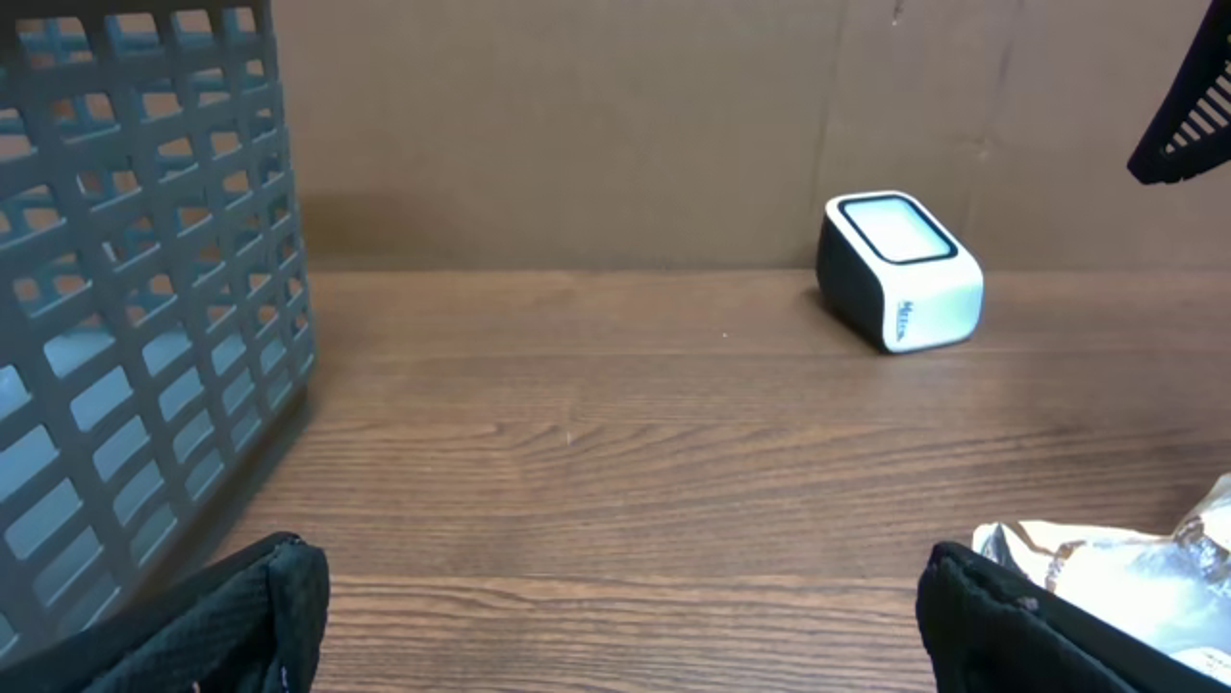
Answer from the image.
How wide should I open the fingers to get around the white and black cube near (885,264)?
Just about 0.145 m.
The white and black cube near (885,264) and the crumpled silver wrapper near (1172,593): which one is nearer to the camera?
It's the crumpled silver wrapper.
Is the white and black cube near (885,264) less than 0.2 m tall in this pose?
Yes
